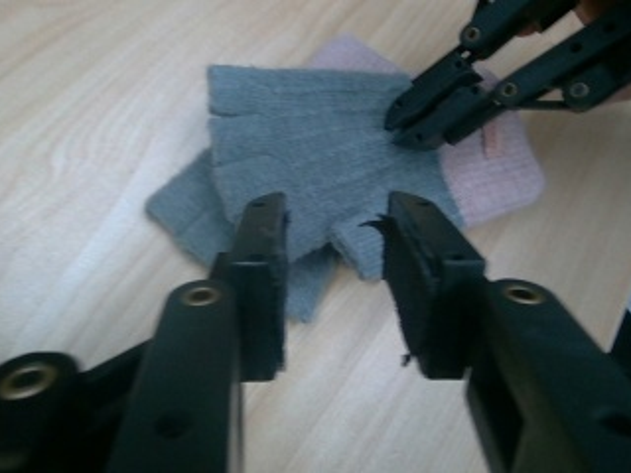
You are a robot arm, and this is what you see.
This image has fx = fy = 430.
(1) camera-to-spot at pixel (604, 253) minus camera-to-top glove at (314, 148)? Tell me briefly.
Solution: By about 5.2 cm.
(2) camera-to-spot at pixel (555, 172) minus camera-to-spot at pixel (223, 140)? Tell me briefly.
Solution: By about 8.0 cm.
(3) camera-to-spot at pixel (365, 75) minus camera-to-spot at pixel (113, 316)? Tell me briefly.
Solution: By about 3.8 cm.
(4) Find the distance between the spot at pixel (32, 186) and the camera. Tell me briefly.
Solution: Maybe 19.2 cm.
(5) Please report the distance between the lens and the spot at pixel (202, 162). Tell me briefly.
Solution: Approximately 20.4 cm.
(6) How far apart are the spot at pixel (113, 316) and the top glove at (314, 148) in real space, point to point? Tell me briefly.
Solution: Straight line: 11.6 cm.
(7) The spot at pixel (555, 172) from the spot at pixel (32, 186), distance? Tell me briefly.
Solution: 28.8 cm
